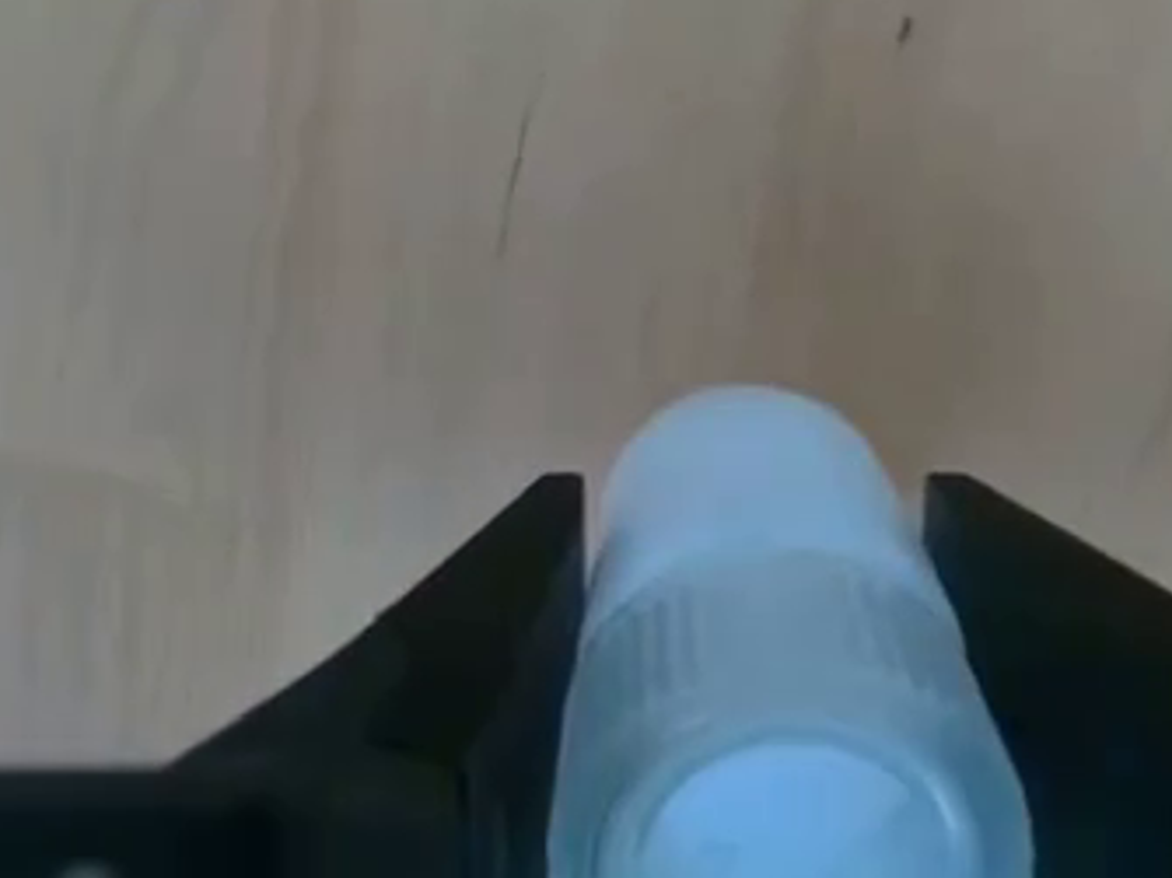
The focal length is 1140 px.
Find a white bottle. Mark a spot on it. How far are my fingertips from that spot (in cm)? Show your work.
Where the fingertips would meet: pixel (765, 519), depth ~ 10.9 cm
White bottle: pixel (785, 823), depth ~ 6.9 cm
Forward = object depth - fingertip depth = 6.9 - 10.9 = -4.0 cm
Right of the fingertips ~ -0.3 cm
Down from the fingertips ~ 1.2 cm
Distance = sqrt(forward**2 + right**2 + down**2) = sqrt((-4.0)**2 + (-0.3)**2 + 1.2**2) = 4.2 cm
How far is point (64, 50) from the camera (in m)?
0.126
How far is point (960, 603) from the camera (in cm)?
9.3
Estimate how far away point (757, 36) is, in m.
0.120
